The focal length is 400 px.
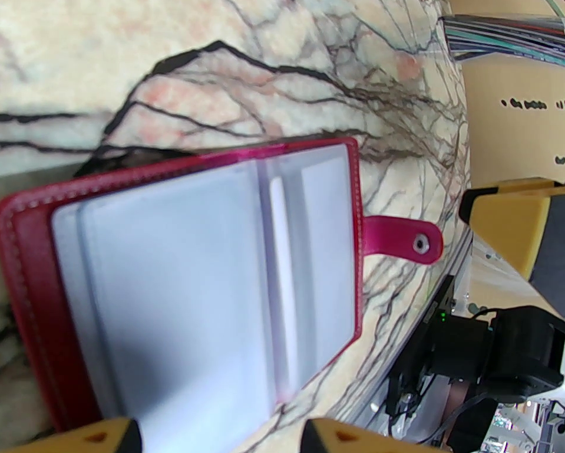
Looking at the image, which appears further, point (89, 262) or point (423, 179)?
point (423, 179)

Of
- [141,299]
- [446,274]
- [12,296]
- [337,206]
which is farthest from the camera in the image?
[446,274]

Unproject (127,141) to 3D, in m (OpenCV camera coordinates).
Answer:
(-0.038, -0.021, 0.091)

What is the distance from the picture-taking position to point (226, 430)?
4.61 inches

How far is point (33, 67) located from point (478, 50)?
1.572 ft

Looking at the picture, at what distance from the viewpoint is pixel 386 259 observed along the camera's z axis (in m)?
0.246

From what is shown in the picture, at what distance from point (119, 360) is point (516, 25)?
499 mm

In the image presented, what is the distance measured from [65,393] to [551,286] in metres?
0.182

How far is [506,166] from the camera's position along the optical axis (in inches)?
21.35

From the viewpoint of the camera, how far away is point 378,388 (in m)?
0.276

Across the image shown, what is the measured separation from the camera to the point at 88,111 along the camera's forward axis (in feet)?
0.266

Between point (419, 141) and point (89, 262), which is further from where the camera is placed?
point (419, 141)

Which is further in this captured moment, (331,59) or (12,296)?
(331,59)

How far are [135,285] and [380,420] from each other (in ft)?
0.955

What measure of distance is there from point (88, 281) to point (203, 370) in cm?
4.7

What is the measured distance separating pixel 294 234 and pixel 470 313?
25.22 inches

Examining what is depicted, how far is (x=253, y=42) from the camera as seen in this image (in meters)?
0.126

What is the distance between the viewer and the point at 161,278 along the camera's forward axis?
9.1 cm

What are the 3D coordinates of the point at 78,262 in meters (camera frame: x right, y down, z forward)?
(-0.042, 0.007, 0.073)

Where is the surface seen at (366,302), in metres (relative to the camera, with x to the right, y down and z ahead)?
(0.050, 0.044, 0.225)

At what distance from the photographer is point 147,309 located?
0.288 ft

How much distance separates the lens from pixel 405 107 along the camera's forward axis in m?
0.260

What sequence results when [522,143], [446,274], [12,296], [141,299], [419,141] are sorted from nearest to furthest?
[12,296], [141,299], [419,141], [446,274], [522,143]
